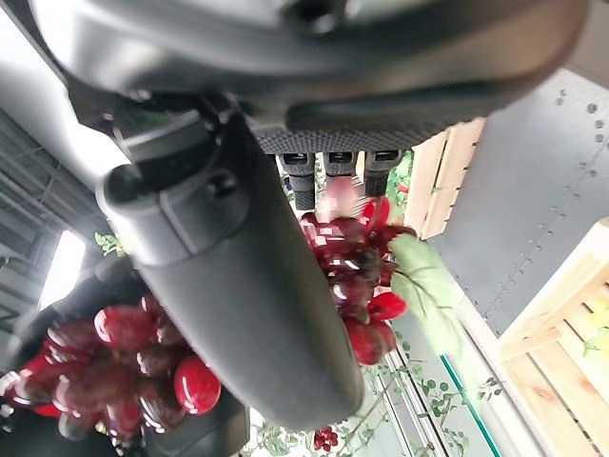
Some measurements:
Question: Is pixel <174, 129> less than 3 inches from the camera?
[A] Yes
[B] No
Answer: A

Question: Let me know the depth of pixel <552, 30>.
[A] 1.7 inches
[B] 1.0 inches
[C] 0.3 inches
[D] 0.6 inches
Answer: A

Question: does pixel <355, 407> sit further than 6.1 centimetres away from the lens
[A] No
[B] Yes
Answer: B

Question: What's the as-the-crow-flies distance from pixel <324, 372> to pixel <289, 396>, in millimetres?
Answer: 10 millimetres.

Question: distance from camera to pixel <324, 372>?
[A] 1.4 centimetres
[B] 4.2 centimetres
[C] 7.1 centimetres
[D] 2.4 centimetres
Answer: C

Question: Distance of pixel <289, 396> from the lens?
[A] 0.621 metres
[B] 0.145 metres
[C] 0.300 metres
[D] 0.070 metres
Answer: D

